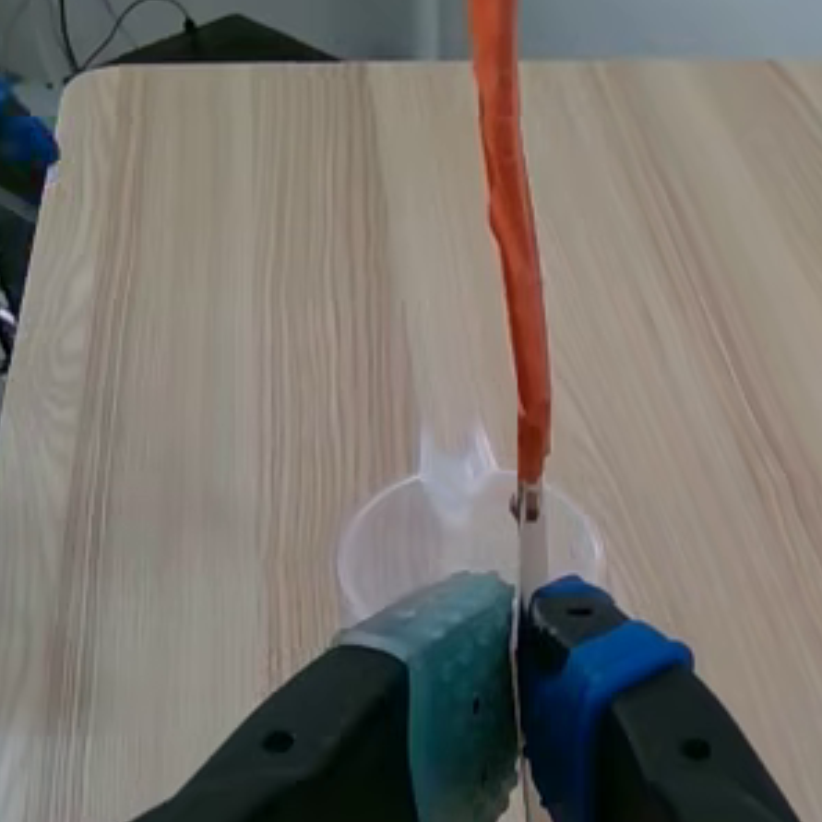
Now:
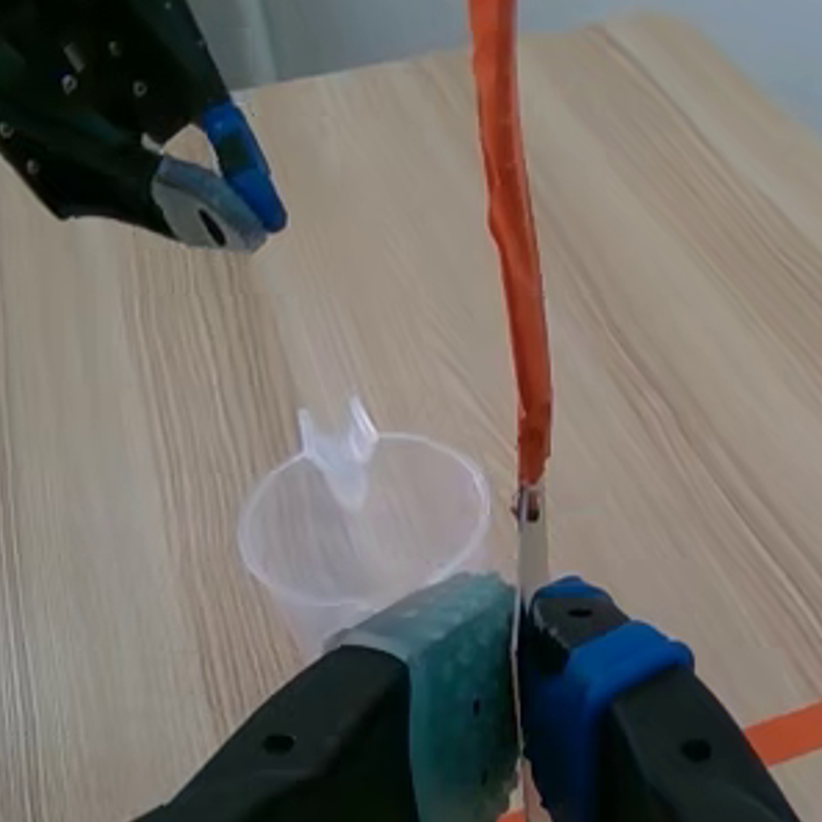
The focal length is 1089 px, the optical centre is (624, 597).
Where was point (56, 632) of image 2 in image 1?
[129, 599]
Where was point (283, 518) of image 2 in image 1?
[387, 543]
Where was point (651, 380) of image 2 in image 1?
[775, 450]
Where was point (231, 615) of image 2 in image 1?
[307, 617]
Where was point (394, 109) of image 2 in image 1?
[558, 112]
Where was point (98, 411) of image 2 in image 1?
[210, 372]
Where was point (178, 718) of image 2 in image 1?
[236, 716]
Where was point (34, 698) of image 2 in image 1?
[95, 665]
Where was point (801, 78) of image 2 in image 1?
out of view
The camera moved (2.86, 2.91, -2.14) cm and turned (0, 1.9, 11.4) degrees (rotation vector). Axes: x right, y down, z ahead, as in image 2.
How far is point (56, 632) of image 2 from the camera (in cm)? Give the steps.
Match in image 1: (129, 599)
Lens distortion: small
Corrected for the turn = (129, 599) rotated by (0, -1.9, -11.4) degrees = (95, 702)
Parallax in y = 702 − 632 = 70 px
Pixels from centre = 702 − 597 = 105 px
Depth = (focal length × move down − pixels from centre × move ahead) ÷ parallax = (1089 × 2.91 − 105 × (-2.14)) ÷ 70 = (3168.99 − (-224.7)) ÷ 70 = 3393.69 ÷ 70 = 48.5 cm
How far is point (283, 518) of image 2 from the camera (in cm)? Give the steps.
Match in image 1: (387, 543)
Lens distortion: small
Corrected for the turn = (387, 543) rotated by (0, -1.9, -11.4) degrees = (343, 594)
Parallax in y = 594 − 518 = 76 px
Pixels from centre = 594 − 597 = -3 px
Depth = (focal length × move down − pixels from centre × move ahead) ÷ parallax = (1089 × 2.91 − (-3) × (-2.14)) ÷ 76 = (3168.99 − 6.42) ÷ 76 = 3162.57 ÷ 76 = 41.6 cm
